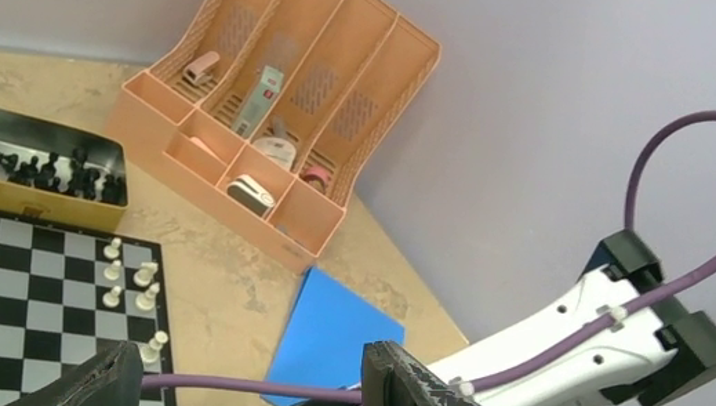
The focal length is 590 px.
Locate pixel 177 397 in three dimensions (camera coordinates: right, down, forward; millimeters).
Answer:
(-180, 193, 562)

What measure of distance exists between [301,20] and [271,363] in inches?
21.82

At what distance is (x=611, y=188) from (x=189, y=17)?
68.6 cm

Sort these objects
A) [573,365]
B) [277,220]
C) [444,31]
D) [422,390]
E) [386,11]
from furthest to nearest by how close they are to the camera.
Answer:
[444,31] → [386,11] → [277,220] → [573,365] → [422,390]

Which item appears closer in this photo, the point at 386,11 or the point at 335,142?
the point at 386,11

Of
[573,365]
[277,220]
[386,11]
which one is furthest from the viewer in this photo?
[386,11]

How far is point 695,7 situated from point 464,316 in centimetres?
53.1

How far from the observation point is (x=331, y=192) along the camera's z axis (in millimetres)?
948

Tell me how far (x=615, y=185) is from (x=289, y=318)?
48.1 cm

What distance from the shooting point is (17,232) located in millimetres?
558

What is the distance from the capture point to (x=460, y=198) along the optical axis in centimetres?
99.6

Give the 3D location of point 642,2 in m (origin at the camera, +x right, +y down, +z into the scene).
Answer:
(0.359, -0.254, 0.823)

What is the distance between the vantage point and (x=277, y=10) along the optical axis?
95.4 cm

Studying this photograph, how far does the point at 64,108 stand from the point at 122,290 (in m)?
0.304

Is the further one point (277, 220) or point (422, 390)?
point (277, 220)

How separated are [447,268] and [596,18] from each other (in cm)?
42.6

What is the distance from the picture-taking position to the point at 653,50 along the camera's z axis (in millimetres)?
818

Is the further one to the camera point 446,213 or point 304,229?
point 446,213

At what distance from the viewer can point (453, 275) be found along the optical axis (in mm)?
1012

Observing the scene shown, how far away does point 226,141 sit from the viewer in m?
0.784

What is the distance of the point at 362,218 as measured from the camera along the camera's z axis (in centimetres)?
100.9

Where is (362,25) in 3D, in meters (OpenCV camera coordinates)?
(0.003, -0.271, 0.945)

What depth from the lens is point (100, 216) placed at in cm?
61.8
